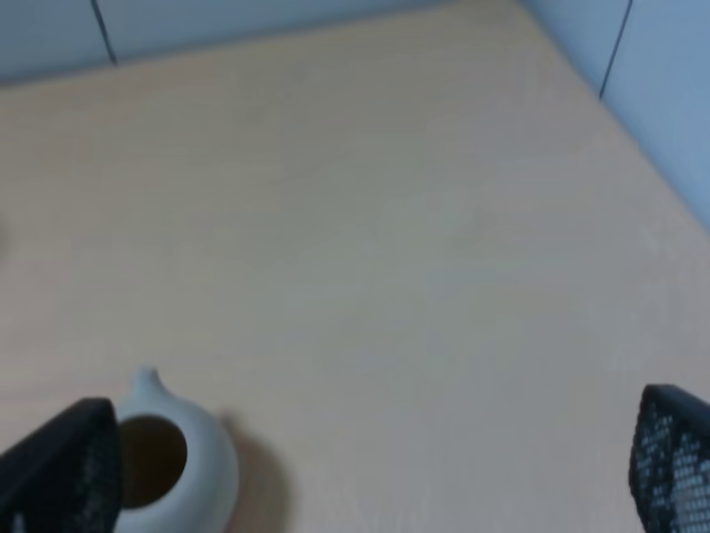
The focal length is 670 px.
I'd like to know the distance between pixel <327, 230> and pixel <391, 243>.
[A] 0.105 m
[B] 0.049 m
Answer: [B]
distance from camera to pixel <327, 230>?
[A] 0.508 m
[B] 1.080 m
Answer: [A]
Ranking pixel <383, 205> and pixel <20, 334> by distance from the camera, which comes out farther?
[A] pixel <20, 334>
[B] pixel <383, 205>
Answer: [B]
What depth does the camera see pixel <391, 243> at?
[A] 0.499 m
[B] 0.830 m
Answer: [A]
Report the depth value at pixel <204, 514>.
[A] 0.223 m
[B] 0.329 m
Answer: [B]
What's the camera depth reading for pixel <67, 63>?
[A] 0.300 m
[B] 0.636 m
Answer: [B]
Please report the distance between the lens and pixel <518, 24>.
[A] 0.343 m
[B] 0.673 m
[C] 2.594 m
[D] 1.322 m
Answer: [B]
